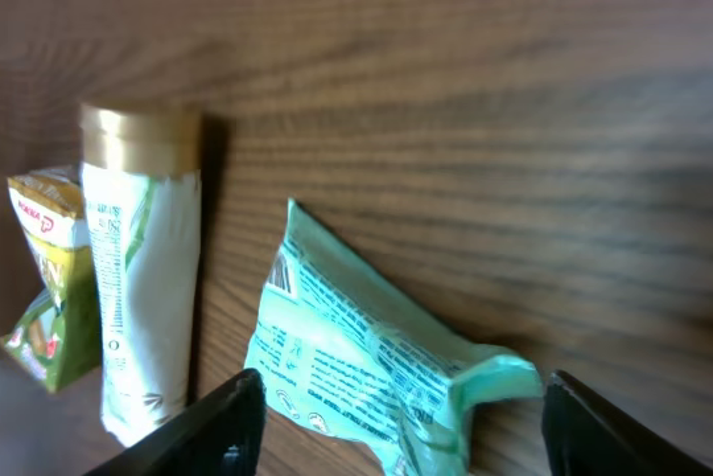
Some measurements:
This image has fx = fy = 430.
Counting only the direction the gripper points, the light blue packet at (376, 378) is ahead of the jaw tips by 3.5 centimetres.
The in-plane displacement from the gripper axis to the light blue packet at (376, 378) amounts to 0.8 centimetres to the left and 2.8 centimetres down.
